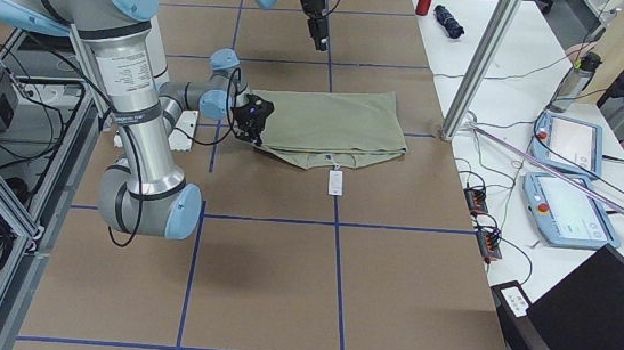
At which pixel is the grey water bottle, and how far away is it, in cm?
(584, 67), 154.4 cm
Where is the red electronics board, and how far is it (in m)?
(475, 197), 1.376 m
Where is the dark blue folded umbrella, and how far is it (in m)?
(444, 16), 2.032 m
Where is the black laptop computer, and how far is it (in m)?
(575, 322), 0.881 m
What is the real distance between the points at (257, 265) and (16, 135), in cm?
205.2
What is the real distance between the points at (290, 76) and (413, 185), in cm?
66.7
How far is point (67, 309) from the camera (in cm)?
107.5
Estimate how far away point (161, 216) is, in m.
0.832
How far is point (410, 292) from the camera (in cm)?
110.8
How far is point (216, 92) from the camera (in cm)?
107.4
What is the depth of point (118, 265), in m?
1.154
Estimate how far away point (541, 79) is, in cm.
180.9
